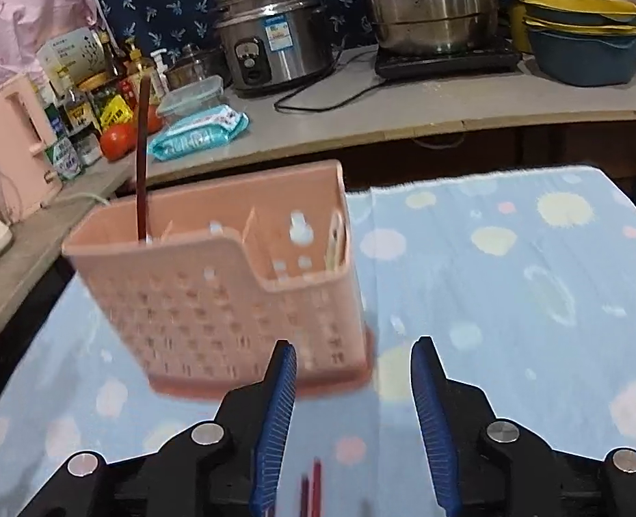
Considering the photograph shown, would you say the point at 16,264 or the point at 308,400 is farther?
the point at 16,264

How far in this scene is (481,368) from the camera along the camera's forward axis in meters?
0.273

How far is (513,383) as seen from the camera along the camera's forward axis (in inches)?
10.07

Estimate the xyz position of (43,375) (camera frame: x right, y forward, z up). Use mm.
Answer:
(-294, 370, -124)

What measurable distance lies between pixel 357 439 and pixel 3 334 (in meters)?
0.464

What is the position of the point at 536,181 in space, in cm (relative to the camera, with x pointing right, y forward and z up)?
(25.0, 43.6, 8.8)

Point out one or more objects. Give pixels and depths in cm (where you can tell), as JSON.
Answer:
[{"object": "dotted blue tablecloth", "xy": [555, 308], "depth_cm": 29.4}, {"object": "pink utensil holder", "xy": [228, 291], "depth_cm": 24.1}, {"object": "dark red chopstick", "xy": [139, 161]}]

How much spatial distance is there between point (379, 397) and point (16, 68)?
1140mm

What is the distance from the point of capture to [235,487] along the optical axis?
6.8cm

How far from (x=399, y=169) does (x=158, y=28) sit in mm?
927

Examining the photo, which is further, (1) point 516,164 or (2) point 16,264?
(1) point 516,164

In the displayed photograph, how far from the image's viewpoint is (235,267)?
229mm

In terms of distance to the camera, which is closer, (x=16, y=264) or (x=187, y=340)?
(x=187, y=340)

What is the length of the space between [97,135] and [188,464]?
3.228 feet

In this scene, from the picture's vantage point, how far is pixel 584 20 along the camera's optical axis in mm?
490

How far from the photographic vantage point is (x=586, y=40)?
509 mm

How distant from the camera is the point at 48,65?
3.032 ft

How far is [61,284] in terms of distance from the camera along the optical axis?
1.793ft
